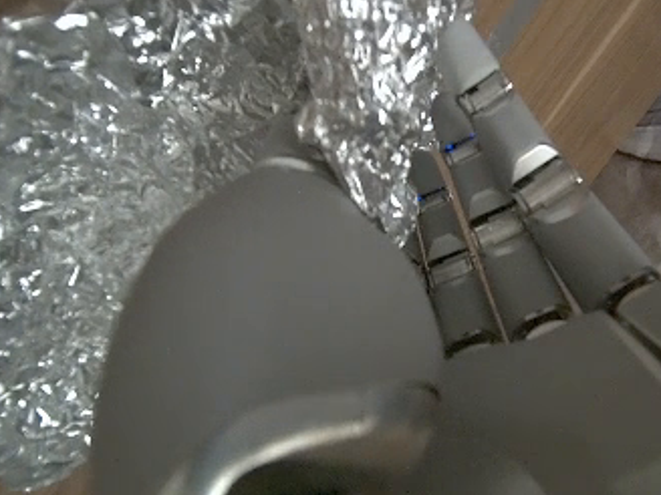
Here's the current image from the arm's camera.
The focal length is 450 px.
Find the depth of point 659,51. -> Estimated at 32.5 cm.
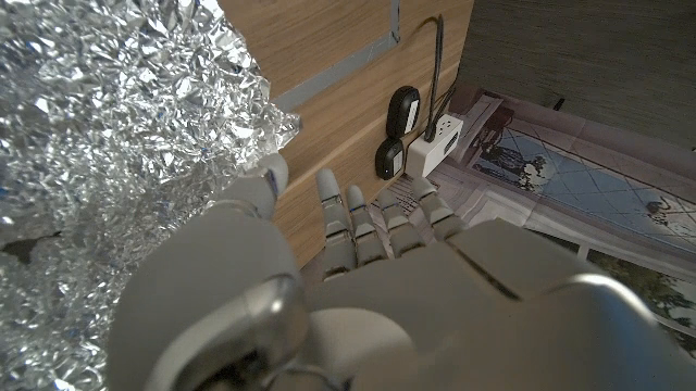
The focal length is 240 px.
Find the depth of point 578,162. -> Estimated at 51.5 cm.
